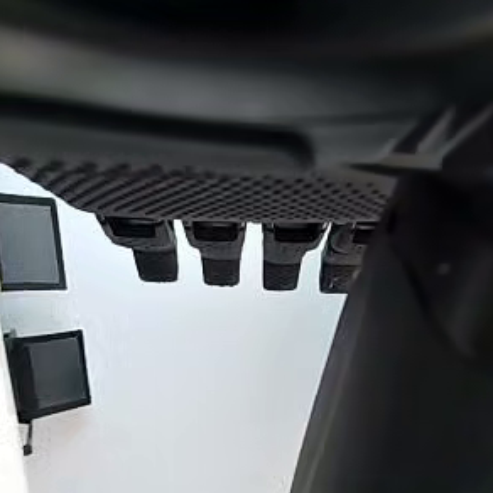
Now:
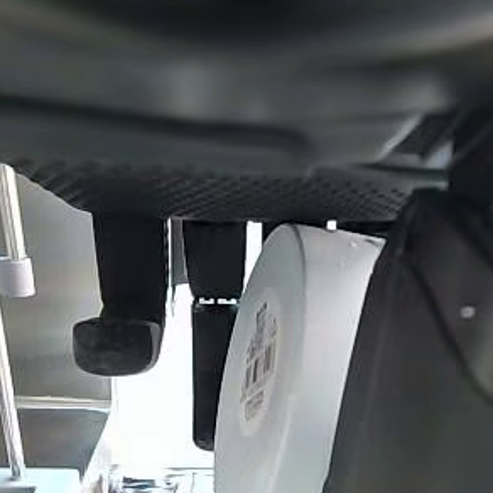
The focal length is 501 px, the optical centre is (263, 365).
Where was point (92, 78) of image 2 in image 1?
on the gripper
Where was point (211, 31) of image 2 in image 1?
on the gripper
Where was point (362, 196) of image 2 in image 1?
on the gripper
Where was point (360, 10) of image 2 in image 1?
on the gripper
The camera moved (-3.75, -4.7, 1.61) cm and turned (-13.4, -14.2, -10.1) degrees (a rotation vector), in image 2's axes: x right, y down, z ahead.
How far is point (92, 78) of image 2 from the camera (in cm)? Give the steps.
Same point in image 1: it moves with the camera, so can't triangulate
Estimated depth ≈ 4.4 cm
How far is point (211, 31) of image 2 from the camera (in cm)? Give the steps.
Same point in image 1: it moves with the camera, so can't triangulate
Estimated depth ≈ 4.0 cm
